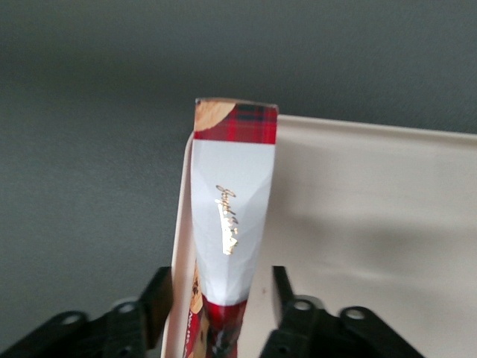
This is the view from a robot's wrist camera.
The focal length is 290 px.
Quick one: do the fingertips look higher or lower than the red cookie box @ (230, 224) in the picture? The fingertips are lower in the picture.
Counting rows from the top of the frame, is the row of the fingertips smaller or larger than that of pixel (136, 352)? The row number is smaller for the fingertips.
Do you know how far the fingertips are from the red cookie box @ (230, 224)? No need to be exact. The gap is 0.05 meters.
